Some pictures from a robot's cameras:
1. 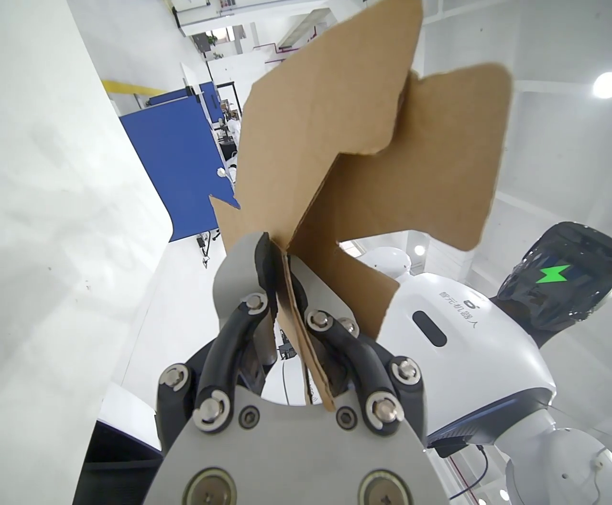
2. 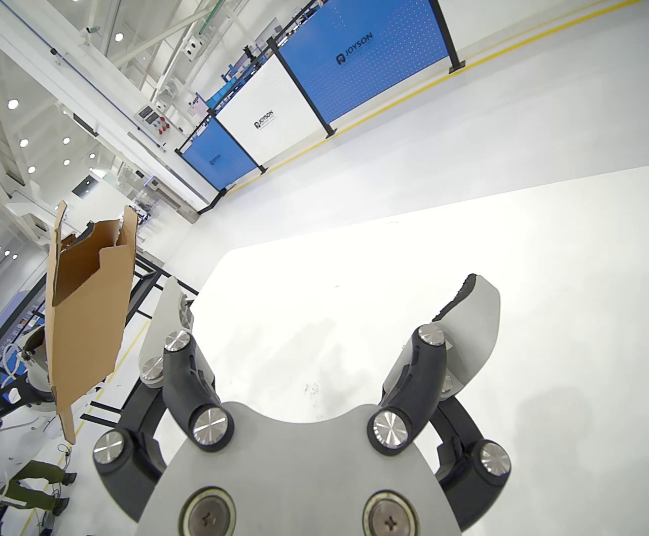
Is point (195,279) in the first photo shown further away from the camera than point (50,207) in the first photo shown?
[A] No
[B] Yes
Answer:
B
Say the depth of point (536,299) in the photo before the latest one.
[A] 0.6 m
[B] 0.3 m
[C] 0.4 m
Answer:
C
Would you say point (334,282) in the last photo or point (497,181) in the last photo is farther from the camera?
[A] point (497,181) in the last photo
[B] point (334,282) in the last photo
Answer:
A
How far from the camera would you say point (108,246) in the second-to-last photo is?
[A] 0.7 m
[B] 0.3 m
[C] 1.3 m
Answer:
B
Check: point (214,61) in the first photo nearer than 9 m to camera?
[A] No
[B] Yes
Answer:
B
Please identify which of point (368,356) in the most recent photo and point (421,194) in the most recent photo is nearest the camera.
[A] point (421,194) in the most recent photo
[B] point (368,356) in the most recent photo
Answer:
B
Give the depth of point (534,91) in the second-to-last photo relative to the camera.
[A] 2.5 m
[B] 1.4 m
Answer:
A
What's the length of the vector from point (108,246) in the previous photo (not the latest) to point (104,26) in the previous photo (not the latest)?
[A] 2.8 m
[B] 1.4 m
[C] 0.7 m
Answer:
A
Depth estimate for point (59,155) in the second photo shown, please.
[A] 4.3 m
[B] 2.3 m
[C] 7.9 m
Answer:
A
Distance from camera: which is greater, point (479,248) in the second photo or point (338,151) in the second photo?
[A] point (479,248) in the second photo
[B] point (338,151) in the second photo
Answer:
B
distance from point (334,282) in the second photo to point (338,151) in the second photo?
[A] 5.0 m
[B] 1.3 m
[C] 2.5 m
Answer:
C
